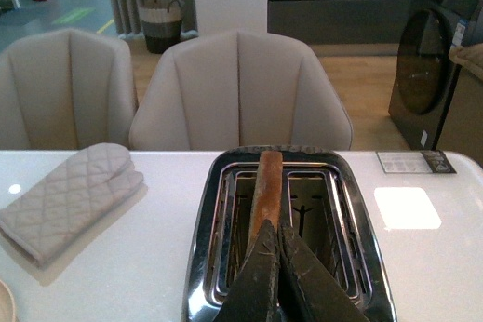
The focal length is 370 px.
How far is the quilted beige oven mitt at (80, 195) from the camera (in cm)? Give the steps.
Real span ~ 24.1 cm
Endpoints: (11, 239), (133, 163)
Span in pixels = sqrt((133 - 11)**2 + (239 - 163)**2) = 144 px
Depth = focal length * real span / span in pixels = 370 * 24.1 / 144 = 61.9 cm
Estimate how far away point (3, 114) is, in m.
0.93
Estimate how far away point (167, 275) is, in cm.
50.8
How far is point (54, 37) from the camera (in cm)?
92.5
